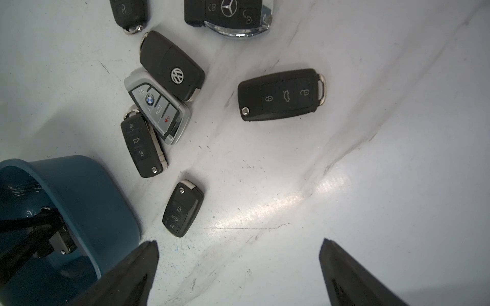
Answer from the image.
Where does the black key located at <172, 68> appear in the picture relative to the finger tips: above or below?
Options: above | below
above
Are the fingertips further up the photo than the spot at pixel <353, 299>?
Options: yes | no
yes
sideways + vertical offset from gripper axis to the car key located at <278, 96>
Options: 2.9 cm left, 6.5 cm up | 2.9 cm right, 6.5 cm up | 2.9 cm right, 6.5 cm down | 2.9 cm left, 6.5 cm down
2.9 cm right, 6.5 cm up
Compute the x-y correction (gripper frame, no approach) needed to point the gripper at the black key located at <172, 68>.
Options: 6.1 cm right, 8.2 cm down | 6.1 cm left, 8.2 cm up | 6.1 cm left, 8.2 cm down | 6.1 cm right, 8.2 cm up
6.1 cm left, 8.2 cm up
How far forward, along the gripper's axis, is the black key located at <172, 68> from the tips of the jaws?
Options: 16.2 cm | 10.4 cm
10.4 cm
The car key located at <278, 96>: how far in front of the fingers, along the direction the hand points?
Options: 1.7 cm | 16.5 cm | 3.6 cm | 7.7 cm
7.7 cm
